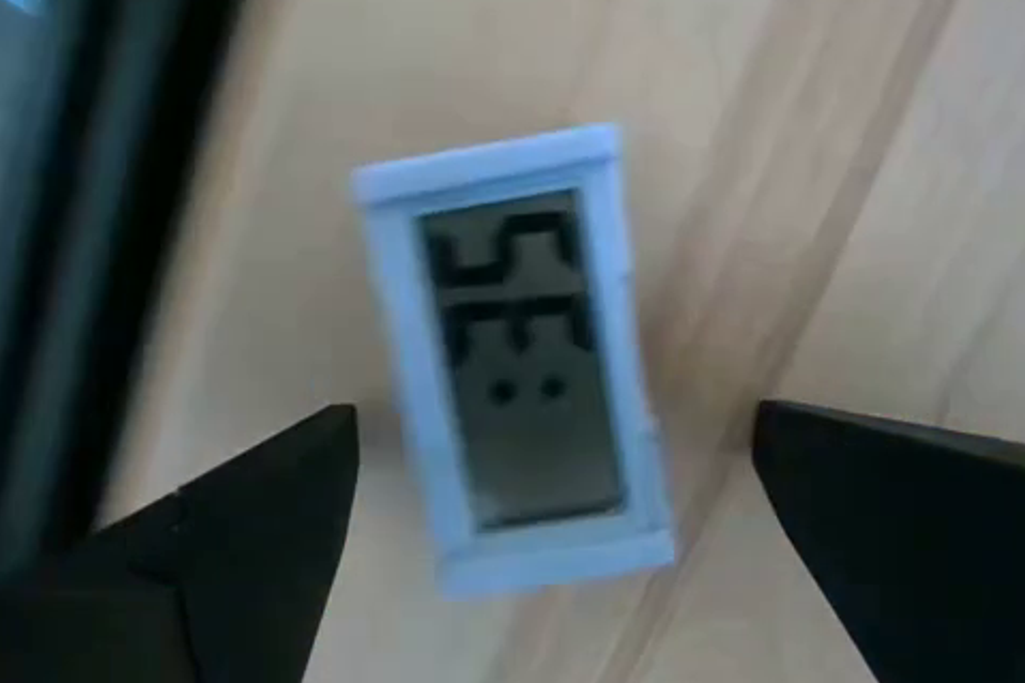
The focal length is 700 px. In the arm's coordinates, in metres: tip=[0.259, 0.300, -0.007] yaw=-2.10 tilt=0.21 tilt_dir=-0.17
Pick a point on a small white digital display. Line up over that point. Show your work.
Small white digital display: at (525, 354)
Spot straight below the gripper: (566, 433)
Gap right in the image ≈ -0.005 m
Gap up in the image ≈ 0.015 m
Image right, in the arm's axes = (cos(yaw), sin(yaw)) = (cos(-2.10), sin(-2.10)) = (-0.505, -0.863)
Image up, in the arm's axes = (-sin(yaw), cos(yaw)) = (0.863, -0.505)
Move = gap right × image right + gap up × image up = -0.005 × (-0.505, -0.863) + 0.015 × (0.863, -0.505) = (0.015, -0.003) m
Target = tip + move = (0.259, 0.300) + (0.015, -0.003) = (0.274, 0.297) m
Distance to move = √(0.015² + (-0.003)²) = 0.015 m
Lined up to begin with (within 0.02 m)? 0.015 < 0.02, so yes
